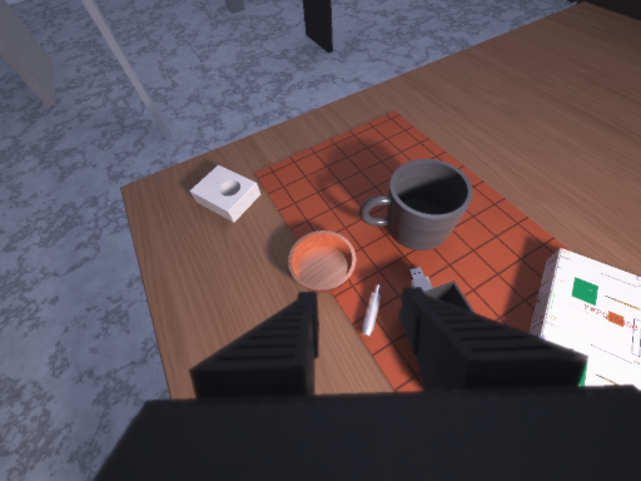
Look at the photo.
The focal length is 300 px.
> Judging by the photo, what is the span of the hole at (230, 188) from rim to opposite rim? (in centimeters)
3
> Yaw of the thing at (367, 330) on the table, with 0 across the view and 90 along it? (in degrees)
71
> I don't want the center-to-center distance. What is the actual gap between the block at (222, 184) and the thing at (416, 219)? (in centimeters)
14
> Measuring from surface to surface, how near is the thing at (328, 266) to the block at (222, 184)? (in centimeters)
10
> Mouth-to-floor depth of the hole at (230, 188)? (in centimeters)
2
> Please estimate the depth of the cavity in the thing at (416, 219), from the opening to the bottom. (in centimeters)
6
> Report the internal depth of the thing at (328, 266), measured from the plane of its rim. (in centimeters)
2
